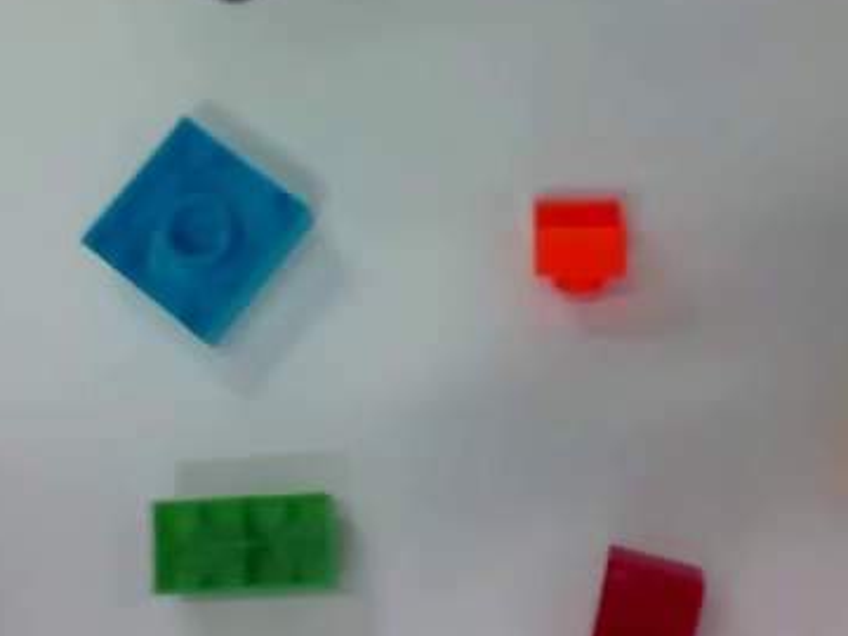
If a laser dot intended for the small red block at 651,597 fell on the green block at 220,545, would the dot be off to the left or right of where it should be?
Left.
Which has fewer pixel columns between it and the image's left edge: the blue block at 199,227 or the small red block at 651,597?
The blue block.
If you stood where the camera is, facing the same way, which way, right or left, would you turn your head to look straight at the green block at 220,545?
Left.
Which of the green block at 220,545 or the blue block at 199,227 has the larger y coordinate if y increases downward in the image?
The green block.
